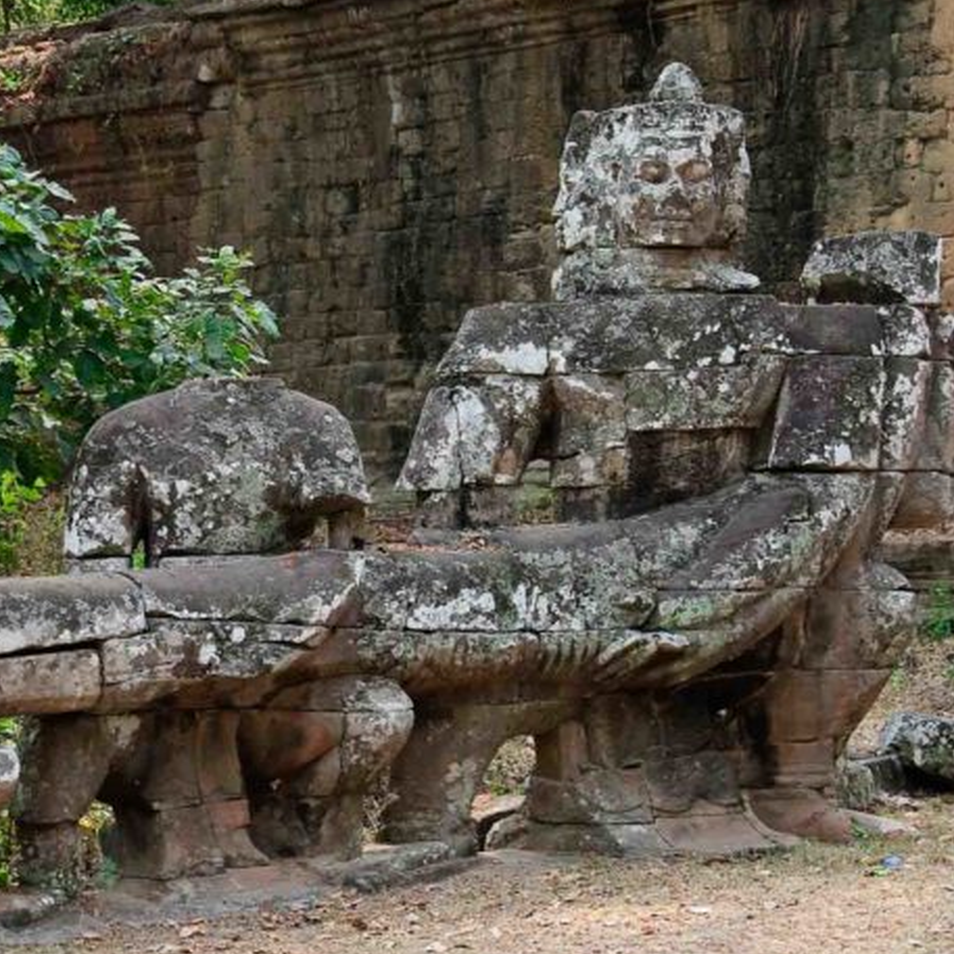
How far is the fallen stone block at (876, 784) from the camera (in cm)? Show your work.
Edge pixels: (837, 783), (908, 783)
Physical size: about 25.6 cm
Apparent size = 908 - 837 = 71 px
Focal length: about 2300 px
Distance = focal length * physical size / apparent size = 2300 * 25.6 / 71 = 829.3 cm
